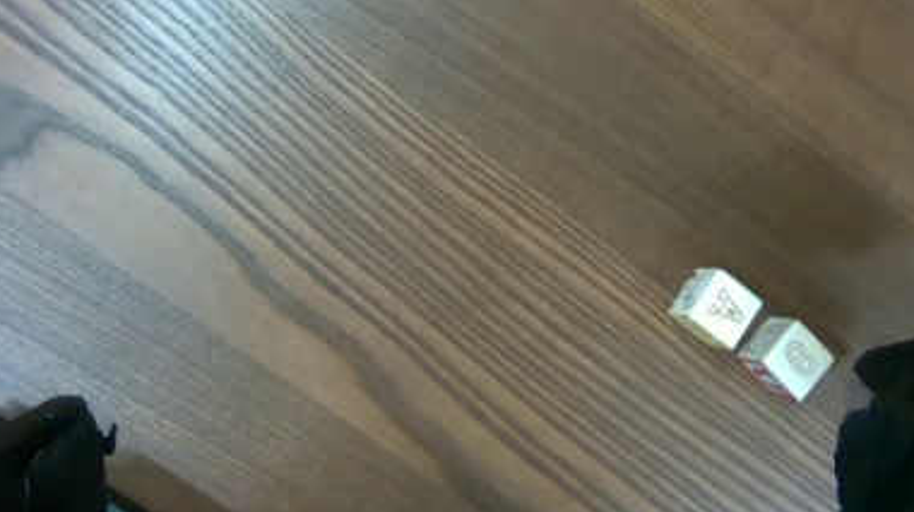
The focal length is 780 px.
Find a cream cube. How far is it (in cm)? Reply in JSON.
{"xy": [782, 354], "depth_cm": 39.6}
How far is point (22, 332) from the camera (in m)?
0.36
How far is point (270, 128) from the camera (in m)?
0.40
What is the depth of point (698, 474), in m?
0.41
